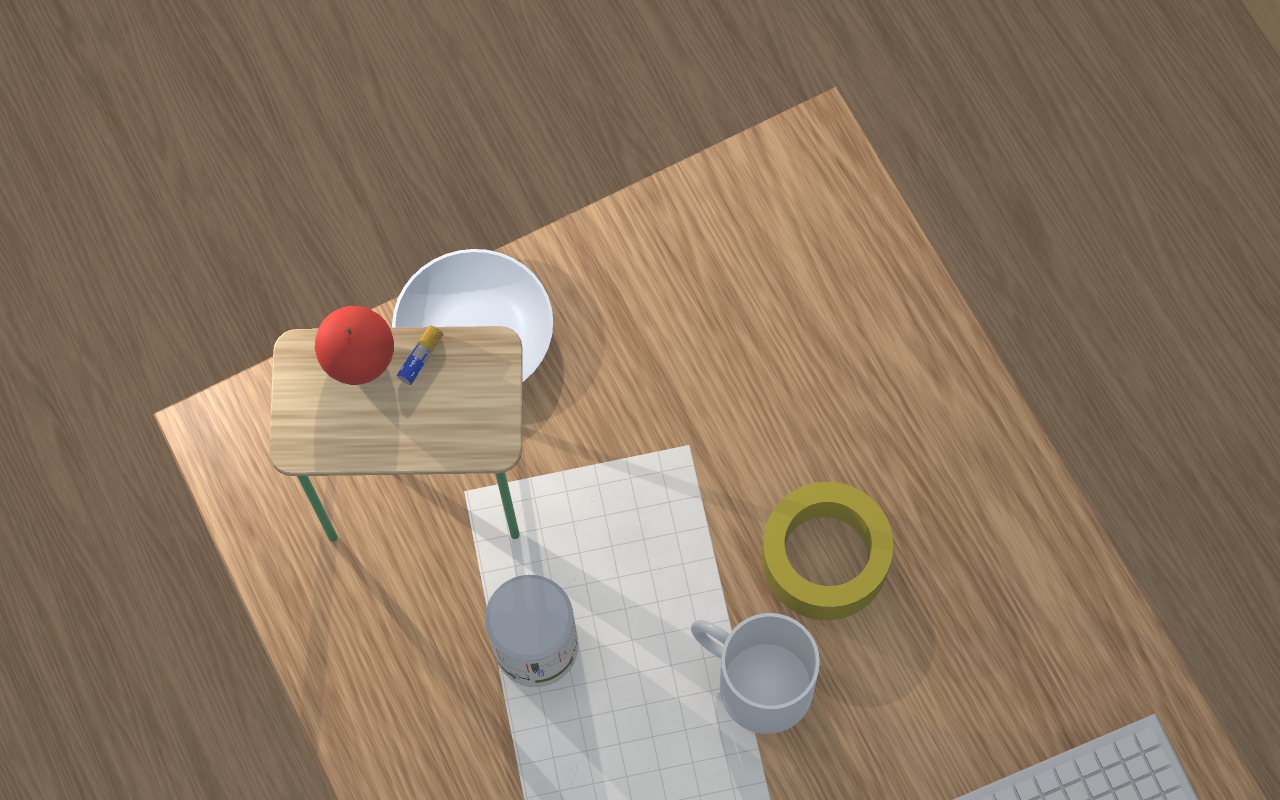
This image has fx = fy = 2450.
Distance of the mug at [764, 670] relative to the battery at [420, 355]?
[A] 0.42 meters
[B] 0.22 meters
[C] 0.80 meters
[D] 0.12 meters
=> [A] 0.42 meters
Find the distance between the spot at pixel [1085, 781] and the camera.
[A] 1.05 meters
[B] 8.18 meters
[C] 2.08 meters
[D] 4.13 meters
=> [C] 2.08 meters
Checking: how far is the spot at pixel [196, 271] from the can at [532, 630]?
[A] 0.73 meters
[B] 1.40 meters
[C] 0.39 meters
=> [B] 1.40 meters
